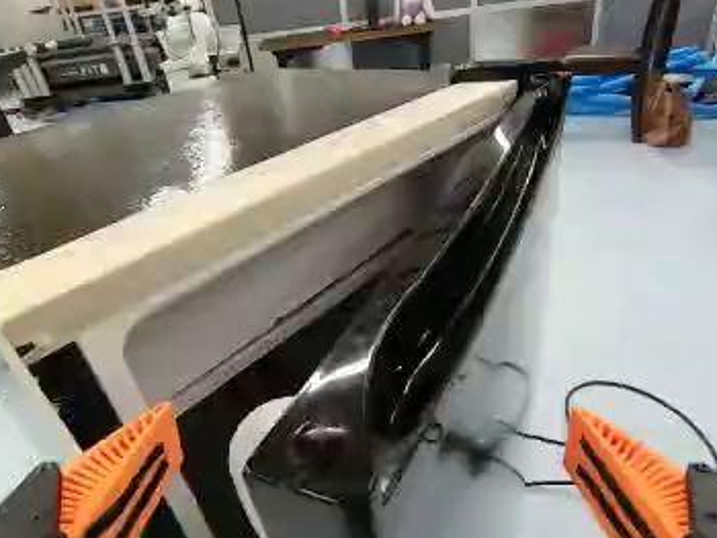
What is the Euclidean distance between the fridge at (109, 193) and point (373, 54) (cm)?
333.7

Can you tell how far the fridge at (109, 193) is from the camera (cm)?
30.0

What is the true 3D distance from point (601, 25) to the pale strip at (252, 211) (cm)?
409.5

Can you tell how far the pale strip at (252, 211) is from the camera (cm)?
25.6

In this picture, how far from the camera is point (156, 432) (cm)?
16.0

What's the range from the camera to point (580, 189) (cm)?
231.4

